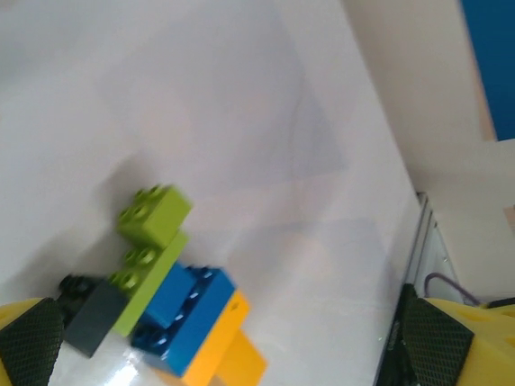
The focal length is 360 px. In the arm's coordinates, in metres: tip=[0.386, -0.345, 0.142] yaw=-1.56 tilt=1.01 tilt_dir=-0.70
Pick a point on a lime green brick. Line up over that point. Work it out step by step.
Lime green brick: pixel (151, 221)
Where the gripper would land: (81, 300)
Gap right in the image ≈ 0.034 m
Gap up in the image ≈ 0.040 m
Image right, in the arm's axes = (cos(yaw), sin(yaw)) = (cos(-1.56), sin(-1.56)) = (0.011, -1.000)
Image up, in the arm's axes = (-sin(yaw), cos(yaw)) = (1.000, 0.011)
Move = gap right × image right + gap up × image up = 0.034 × (0.011, -1.000) + 0.040 × (1.000, 0.011) = (0.040, -0.034) m
Target = tip + move = (0.386, -0.345) + (0.040, -0.034) = (0.426, -0.379) m
Length of the move = √(0.040² + (-0.034)²) = 0.052 m
Lined up to begin with (within 0.02 m)? 0.052 ≥ 0.02, so no
